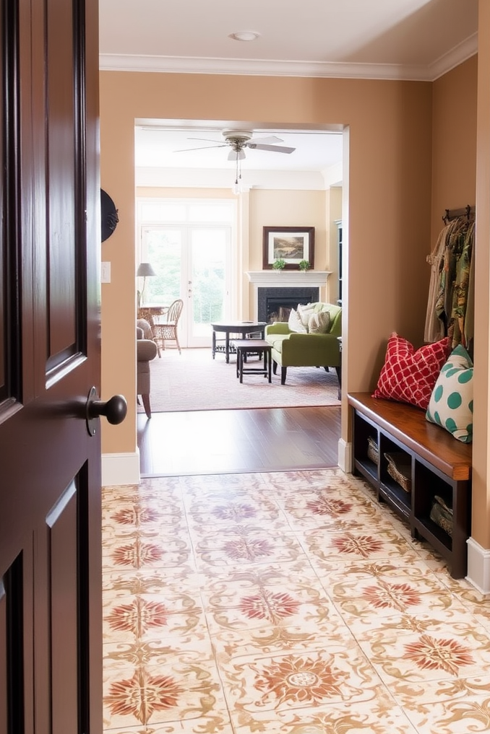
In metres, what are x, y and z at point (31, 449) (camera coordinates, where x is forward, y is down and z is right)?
(0.85, 0.09, -0.24)

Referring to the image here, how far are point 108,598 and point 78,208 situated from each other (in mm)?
2230

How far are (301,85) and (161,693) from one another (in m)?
3.42

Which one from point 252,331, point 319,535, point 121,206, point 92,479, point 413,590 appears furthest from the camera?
point 252,331

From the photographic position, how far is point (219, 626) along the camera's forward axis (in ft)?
9.14

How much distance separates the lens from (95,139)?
128 centimetres

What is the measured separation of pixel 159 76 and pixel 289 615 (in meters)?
3.08

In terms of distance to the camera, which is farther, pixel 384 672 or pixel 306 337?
pixel 306 337

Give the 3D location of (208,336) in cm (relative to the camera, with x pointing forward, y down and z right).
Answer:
(1169, -48, -57)

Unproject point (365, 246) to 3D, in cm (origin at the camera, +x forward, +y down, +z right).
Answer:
(454, -74, 74)

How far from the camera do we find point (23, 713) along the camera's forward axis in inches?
33.3

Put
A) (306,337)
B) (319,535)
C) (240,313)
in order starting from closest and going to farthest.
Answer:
(319,535), (306,337), (240,313)

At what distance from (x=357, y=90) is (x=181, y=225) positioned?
23.4ft

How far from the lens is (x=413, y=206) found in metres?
4.56

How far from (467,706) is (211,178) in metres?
9.59

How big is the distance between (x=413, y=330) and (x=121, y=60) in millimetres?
2376

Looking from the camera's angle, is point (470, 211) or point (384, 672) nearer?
point (384, 672)

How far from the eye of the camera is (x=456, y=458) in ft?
10.4

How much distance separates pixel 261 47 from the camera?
13.2 feet

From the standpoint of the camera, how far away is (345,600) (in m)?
2.97

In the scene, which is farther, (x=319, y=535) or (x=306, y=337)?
(x=306, y=337)

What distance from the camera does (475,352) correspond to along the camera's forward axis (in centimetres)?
308

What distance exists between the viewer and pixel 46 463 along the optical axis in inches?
36.7
